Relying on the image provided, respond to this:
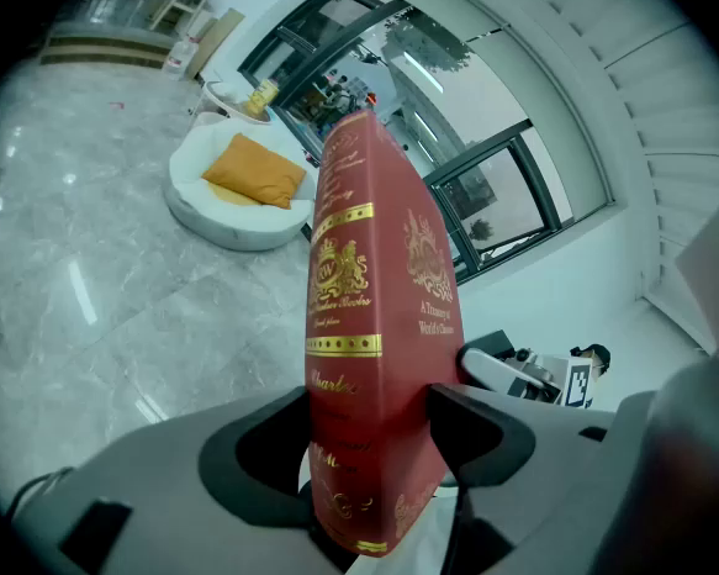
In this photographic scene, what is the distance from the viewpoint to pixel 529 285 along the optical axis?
3.409 ft

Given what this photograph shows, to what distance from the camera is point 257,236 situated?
930 millimetres

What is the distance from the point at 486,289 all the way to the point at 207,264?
1.83 meters

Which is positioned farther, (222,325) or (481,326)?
(481,326)

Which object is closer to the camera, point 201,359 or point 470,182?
point 201,359

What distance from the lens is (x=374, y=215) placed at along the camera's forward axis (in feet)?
0.26

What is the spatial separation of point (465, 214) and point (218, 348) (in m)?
2.01

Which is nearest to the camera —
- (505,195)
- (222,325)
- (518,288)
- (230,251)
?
(222,325)

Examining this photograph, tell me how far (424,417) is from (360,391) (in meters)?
0.05

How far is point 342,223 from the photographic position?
0.266 feet

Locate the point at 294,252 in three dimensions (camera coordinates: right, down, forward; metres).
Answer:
(-0.497, -0.270, 1.374)

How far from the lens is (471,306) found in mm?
1306

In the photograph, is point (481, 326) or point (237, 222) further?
point (481, 326)

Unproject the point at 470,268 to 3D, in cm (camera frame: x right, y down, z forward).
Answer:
(99.8, -18.2, 152.2)

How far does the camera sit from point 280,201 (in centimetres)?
100.5

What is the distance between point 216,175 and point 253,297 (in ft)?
2.33

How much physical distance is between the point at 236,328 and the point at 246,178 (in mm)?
807

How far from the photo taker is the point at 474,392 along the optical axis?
6.3 centimetres

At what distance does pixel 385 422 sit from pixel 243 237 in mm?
1079

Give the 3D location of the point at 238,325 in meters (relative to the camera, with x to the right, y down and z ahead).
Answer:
(-0.602, 0.181, 0.828)

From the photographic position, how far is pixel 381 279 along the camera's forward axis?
0.07m

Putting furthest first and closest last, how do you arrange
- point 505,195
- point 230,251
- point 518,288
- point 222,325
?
1. point 505,195
2. point 518,288
3. point 230,251
4. point 222,325

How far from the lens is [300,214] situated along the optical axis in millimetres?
1100
